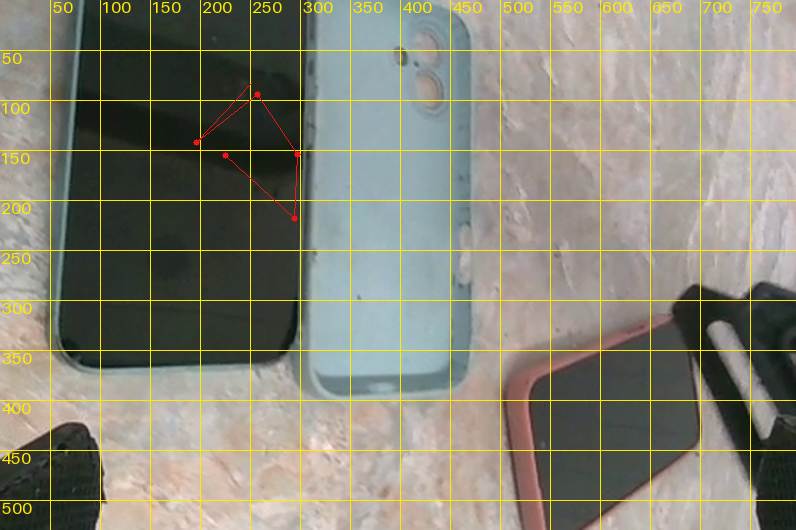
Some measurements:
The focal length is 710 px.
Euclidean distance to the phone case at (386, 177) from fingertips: 0.173 m
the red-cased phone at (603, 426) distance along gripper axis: 0.168 m
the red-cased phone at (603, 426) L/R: Right
